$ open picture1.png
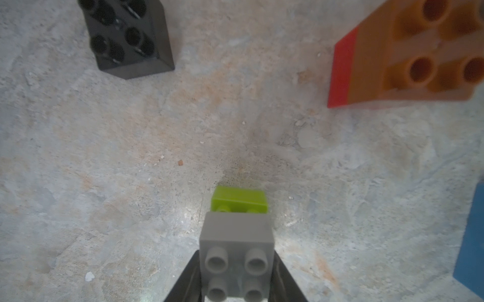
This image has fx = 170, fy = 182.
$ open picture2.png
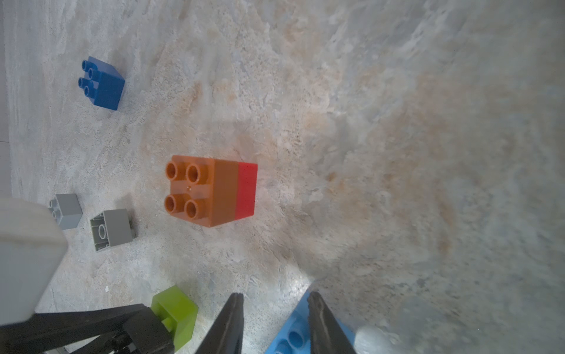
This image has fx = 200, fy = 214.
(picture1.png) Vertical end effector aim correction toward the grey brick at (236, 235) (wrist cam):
up
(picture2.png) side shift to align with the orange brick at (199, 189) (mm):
left 39
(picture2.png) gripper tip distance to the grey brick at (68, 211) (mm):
309
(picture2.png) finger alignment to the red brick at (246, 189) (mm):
left 17, then up 32
